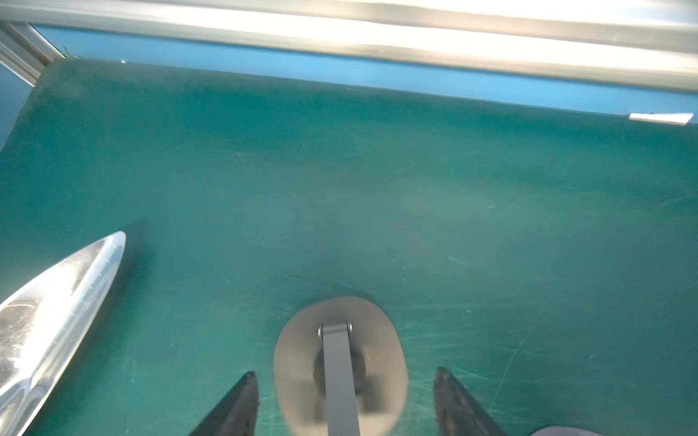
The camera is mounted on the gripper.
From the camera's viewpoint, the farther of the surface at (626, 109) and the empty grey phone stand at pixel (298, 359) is the surface at (626, 109).
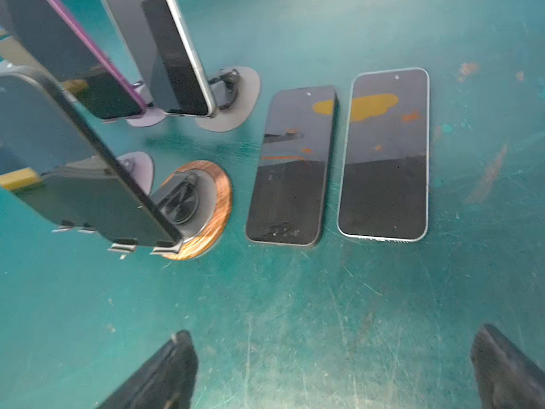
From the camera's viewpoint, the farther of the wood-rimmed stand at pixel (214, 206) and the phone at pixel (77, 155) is the wood-rimmed stand.
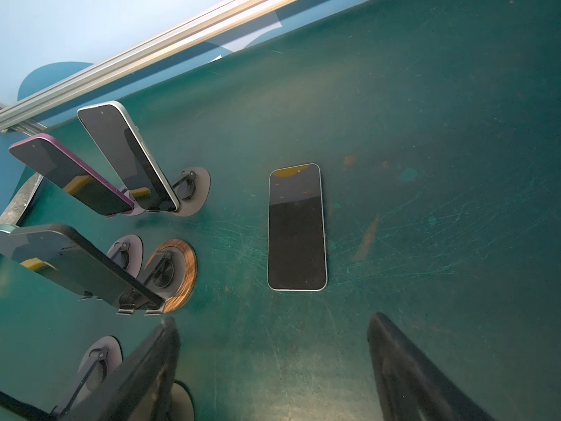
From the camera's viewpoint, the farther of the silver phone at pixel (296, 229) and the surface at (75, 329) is the surface at (75, 329).
